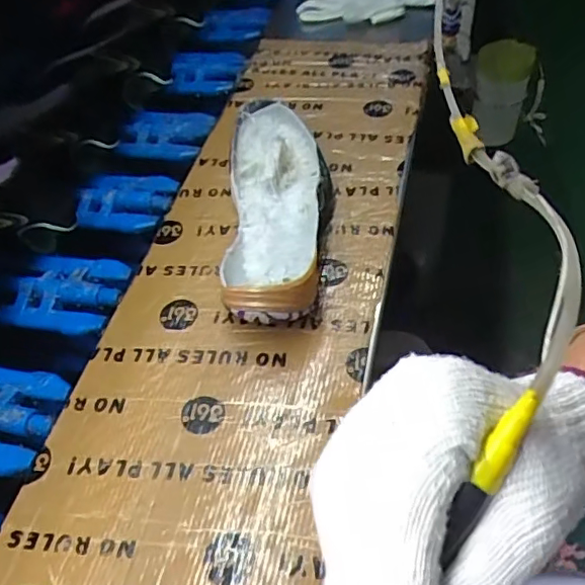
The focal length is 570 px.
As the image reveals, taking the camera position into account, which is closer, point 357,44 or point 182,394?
point 182,394

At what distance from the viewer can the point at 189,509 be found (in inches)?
15.43

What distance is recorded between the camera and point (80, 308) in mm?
578

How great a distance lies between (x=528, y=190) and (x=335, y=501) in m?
0.240

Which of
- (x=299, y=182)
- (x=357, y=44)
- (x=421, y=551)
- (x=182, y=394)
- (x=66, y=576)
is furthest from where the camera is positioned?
(x=357, y=44)

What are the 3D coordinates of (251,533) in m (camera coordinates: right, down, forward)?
(-0.027, 0.161, 0.378)

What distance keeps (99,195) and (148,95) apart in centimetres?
23.5

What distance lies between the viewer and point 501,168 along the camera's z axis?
0.399 metres

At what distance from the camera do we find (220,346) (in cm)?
47.5

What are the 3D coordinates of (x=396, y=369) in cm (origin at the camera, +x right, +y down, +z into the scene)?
(4.3, 3.2, 23.3)

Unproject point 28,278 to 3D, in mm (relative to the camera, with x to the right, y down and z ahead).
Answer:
(-278, -14, 595)

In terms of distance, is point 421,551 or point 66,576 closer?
point 421,551

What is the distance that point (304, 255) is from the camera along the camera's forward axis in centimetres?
49.6

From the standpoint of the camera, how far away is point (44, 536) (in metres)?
0.390

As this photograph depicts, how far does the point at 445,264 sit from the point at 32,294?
0.928 m

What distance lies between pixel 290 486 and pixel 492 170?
0.866ft

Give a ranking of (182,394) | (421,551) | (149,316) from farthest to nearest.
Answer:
(149,316)
(182,394)
(421,551)

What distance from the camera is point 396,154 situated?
1.994 ft

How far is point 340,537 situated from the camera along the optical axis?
8.16 inches

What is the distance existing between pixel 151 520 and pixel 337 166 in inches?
15.27

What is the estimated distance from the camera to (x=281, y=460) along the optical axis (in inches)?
16.05

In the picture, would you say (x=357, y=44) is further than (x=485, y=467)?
Yes

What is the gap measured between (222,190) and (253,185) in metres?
0.061
